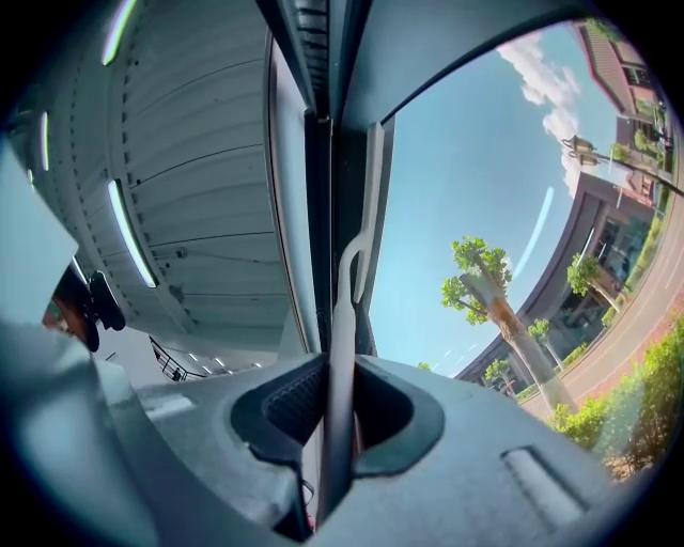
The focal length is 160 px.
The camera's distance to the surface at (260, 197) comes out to 44.4 inches.
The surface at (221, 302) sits 67.0 inches from the camera.
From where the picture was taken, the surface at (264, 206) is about 46.1 inches away.
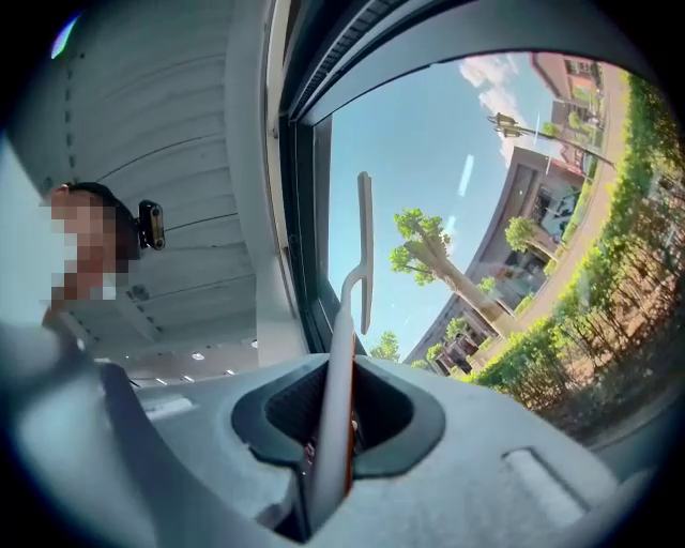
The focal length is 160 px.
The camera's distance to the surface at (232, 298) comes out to 68.3 inches.
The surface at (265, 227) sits 47.0 inches from the camera.
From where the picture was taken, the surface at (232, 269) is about 60.4 inches away.
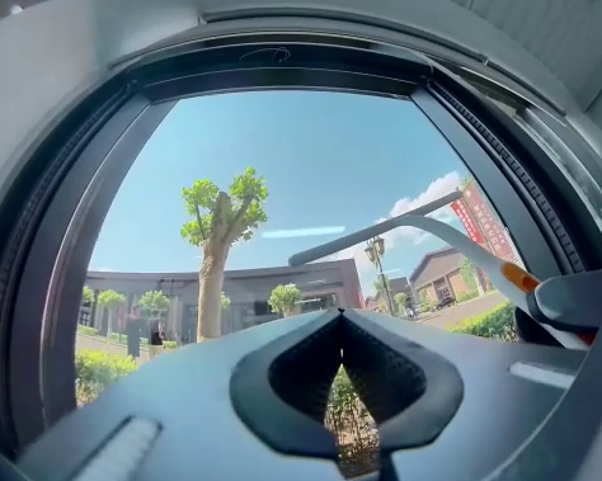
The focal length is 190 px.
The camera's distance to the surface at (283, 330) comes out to 3.4 inches.
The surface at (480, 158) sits 9.3 inches from the camera.
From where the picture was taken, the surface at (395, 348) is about 2.5 inches away.
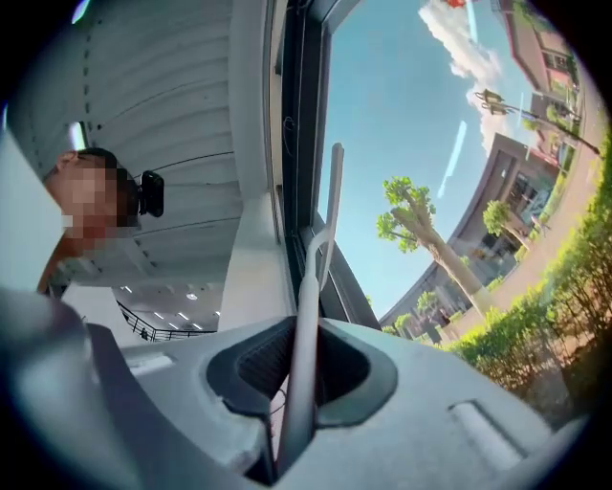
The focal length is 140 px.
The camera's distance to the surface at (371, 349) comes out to 2.4 inches.
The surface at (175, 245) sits 60.5 inches from the camera.
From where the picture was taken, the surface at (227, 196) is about 53.5 inches away.
